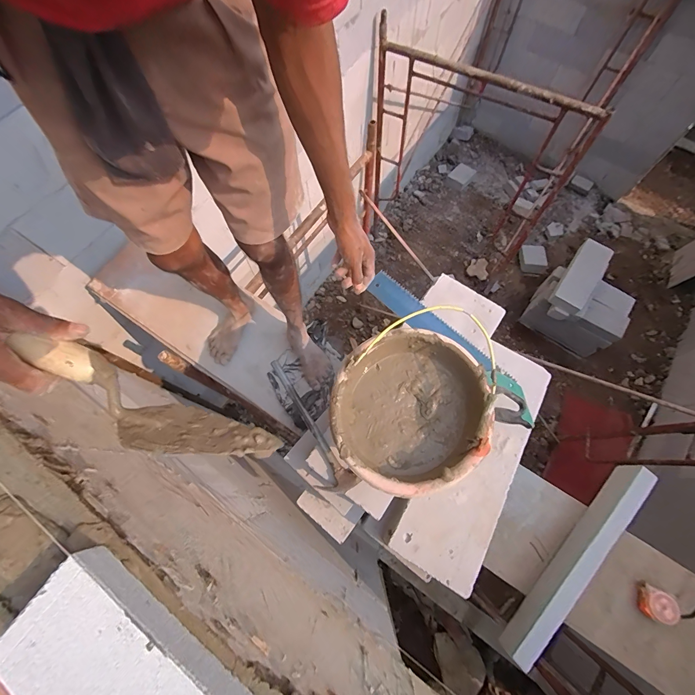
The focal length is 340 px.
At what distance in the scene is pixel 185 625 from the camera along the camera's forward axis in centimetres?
34.4

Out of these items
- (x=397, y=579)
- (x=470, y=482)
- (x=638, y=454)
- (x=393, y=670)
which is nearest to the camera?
(x=393, y=670)

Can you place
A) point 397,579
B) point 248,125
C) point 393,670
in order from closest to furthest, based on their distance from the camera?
1. point 248,125
2. point 393,670
3. point 397,579

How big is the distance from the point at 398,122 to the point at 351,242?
7.261ft

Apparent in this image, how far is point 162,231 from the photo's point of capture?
2.012 ft

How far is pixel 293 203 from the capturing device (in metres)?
0.673

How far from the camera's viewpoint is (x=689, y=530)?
1.375 m

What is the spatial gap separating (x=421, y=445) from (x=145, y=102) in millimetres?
659

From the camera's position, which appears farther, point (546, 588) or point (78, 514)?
point (546, 588)

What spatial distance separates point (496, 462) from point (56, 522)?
0.835 m

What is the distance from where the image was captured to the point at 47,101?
16.22 inches

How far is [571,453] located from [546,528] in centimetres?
169.4

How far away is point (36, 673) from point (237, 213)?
60.1cm

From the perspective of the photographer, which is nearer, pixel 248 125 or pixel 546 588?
pixel 248 125

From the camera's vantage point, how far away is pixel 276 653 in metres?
0.383

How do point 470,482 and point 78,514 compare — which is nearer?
point 78,514

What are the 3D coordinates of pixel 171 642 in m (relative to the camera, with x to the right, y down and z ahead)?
(-0.162, 0.271, 0.312)

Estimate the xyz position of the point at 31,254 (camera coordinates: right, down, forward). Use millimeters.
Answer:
(-982, -290, 1056)

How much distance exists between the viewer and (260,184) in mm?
540

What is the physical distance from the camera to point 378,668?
0.509 m

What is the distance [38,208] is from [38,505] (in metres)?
1.065

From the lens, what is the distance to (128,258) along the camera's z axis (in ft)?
3.877

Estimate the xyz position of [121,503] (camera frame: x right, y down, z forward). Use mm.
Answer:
(-297, 205, 446)
